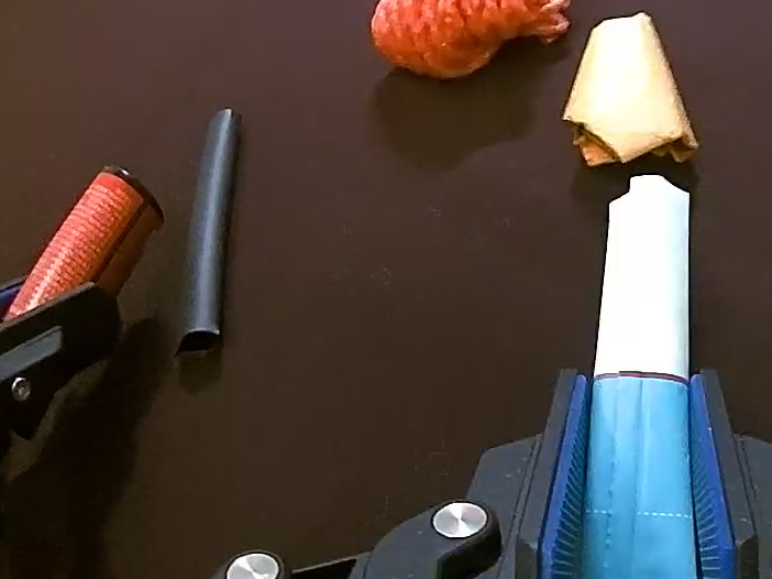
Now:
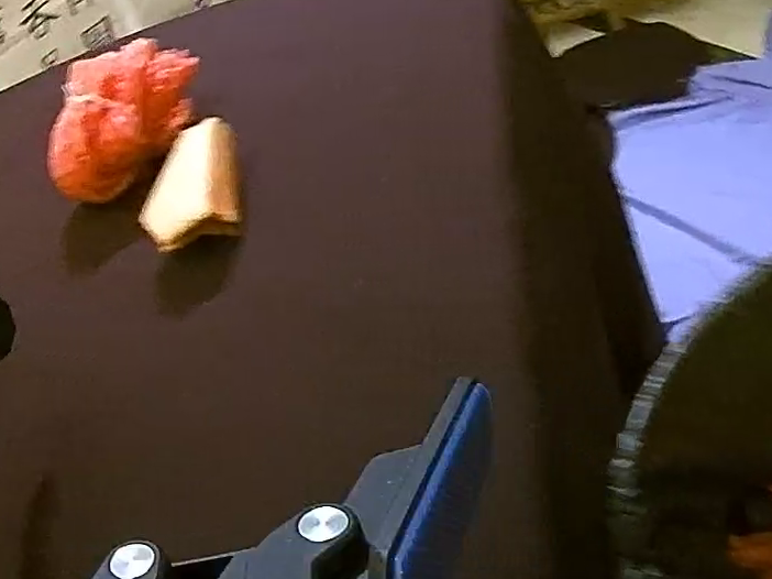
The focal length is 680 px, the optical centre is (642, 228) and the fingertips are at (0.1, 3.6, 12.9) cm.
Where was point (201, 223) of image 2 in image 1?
[665, 143]
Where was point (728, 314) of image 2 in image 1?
out of view
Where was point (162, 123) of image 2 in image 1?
[535, 1]
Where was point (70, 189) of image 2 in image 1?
[401, 53]
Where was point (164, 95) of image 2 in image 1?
out of view
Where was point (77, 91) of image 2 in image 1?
out of view
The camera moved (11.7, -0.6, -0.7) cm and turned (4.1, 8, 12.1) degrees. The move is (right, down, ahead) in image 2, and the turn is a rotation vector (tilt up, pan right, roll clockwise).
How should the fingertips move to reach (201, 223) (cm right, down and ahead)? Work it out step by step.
Match in image 1: (665, 143)
Lens distortion: too large to triangulate
Estimated depth: about 18.1 cm
Right of the camera: about -13.8 cm
Down from the camera: about -0.1 cm
From the fingertips = (right, down, depth) - fingertips = (-13.8, -0.1, 18.1) - (0.1, 3.6, 12.9) = (-13.9, -3.7, 5.2) cm
If I closed now, would that point be between the fingertips? no
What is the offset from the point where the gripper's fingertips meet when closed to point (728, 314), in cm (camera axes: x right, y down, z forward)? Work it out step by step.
Match in image 1: out of view, so can't triangulate
Estimated depth: about 25.8 cm
Right of the camera = (x - centre x) * depth / focal length = (728 - 642) * 25.8 / 680 = 3.3 cm
Down from the camera = (y - centre y) * depth / focal length = (314 - 228) * 25.8 / 680 = 3.3 cm
From the fingertips = (right, down, depth) - fingertips = (3.3, 3.3, 25.8) - (0.1, 3.6, 12.9) = (3.2, -0.3, 12.9) cm
If I closed now, would that point be between the fingertips? no
